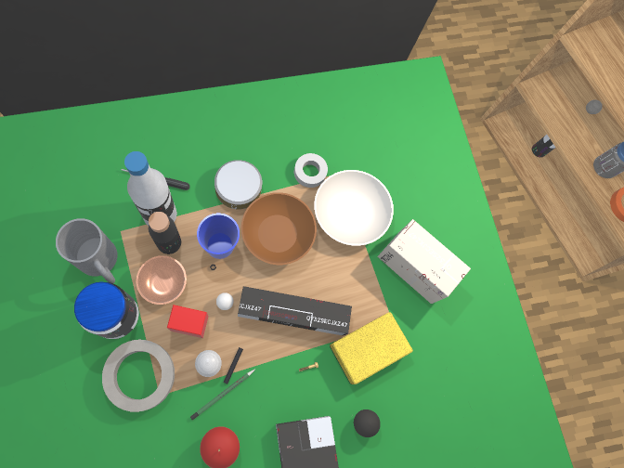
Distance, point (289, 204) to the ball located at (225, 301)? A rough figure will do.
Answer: 0.21 meters
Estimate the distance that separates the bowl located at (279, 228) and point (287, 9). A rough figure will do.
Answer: 0.43 meters
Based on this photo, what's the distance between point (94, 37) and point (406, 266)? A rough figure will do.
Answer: 0.70 meters
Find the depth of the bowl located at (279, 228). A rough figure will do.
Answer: 0.94 meters
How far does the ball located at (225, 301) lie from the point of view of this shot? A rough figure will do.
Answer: 0.87 meters
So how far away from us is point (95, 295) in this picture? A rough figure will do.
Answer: 0.77 meters
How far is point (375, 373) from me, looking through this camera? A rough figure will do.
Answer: 0.90 meters
